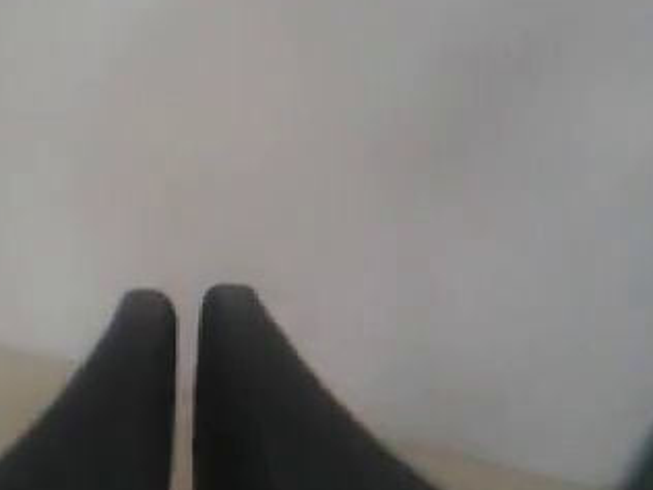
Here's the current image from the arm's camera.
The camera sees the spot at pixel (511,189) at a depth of 0.694 metres.
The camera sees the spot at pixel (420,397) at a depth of 0.784 metres.
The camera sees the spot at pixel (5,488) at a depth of 0.073 metres.
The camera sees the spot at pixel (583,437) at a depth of 0.808 metres.
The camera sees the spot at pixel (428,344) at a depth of 0.762 metres.
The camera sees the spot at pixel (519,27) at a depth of 0.621 metres.
